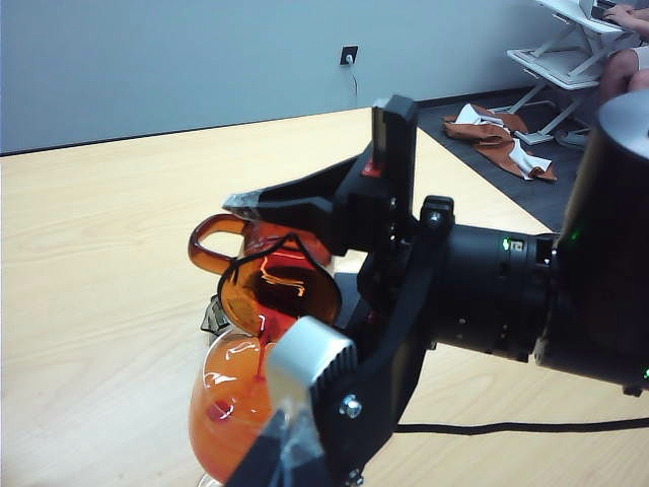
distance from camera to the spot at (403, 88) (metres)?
2.773 m
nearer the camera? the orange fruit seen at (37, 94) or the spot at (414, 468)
not in this picture
